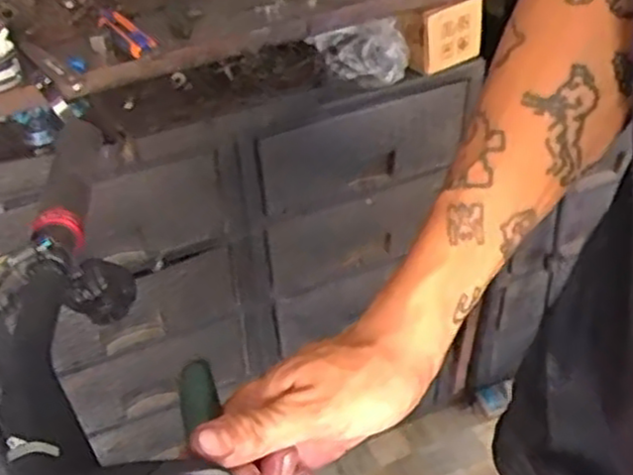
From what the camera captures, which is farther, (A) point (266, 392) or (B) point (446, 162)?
(B) point (446, 162)

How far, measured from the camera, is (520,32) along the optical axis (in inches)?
15.25

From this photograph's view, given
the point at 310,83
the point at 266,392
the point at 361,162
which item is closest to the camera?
the point at 266,392

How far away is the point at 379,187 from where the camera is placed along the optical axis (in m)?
1.096

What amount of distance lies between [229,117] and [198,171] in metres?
0.104

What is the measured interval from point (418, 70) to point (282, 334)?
18.04 inches

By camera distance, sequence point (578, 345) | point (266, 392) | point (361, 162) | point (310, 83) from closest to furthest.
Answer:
point (266, 392), point (578, 345), point (310, 83), point (361, 162)

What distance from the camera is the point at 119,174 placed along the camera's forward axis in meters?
0.869

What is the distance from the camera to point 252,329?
115.9 centimetres

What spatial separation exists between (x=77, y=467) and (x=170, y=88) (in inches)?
25.97

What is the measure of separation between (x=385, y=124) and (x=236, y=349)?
0.417m

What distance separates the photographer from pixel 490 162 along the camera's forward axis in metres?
0.384

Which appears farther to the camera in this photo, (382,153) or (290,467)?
(382,153)

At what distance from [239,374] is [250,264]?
217 mm

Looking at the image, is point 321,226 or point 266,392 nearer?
point 266,392

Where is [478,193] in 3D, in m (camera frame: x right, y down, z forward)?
(0.081, -0.022, 0.382)

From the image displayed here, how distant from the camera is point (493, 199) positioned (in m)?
0.383

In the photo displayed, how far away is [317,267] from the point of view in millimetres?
1143

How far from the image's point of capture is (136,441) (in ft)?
3.858

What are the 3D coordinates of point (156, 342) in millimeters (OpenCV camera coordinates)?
(-230, 151, 1063)

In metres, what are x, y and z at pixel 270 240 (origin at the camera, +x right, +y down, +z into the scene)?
(-0.066, 0.004, 1.073)

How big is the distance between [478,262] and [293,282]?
76.7 centimetres

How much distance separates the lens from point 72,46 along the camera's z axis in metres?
0.878
